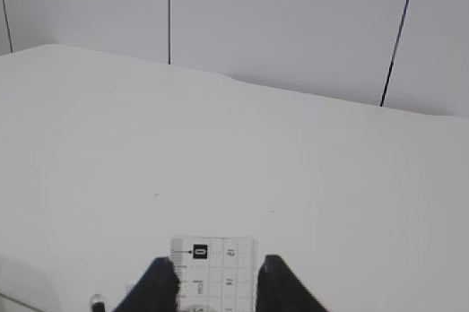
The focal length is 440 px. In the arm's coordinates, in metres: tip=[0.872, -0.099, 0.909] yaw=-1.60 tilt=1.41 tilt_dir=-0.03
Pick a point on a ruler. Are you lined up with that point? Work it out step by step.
Ruler: at (200, 256)
Spot straight below the gripper: below the image
Error right in the image ≈ -0.003 m
Error up in the image ≈ 0.026 m
Image right, in the arm's axes = (cos(yaw), sin(yaw)) = (cos(-1.60), sin(-1.60)) = (-0.029, -1.000)
Image up, in the arm's axes = (-sin(yaw), cos(yaw)) = (1.000, -0.029)
Move = error right × image right + error up × image up = -0.003 × (-0.029, -1.000) + 0.026 × (1.000, -0.029) = (0.026, 0.002) m
Target = tip + move = (0.872, -0.099) + (0.026, 0.002) = (0.898, -0.097) m
Distance to move = √(0.026² + 0.002²) = 0.026 m
Lined up (within 0.02 m)? 0.026 ≥ 0.02, so no
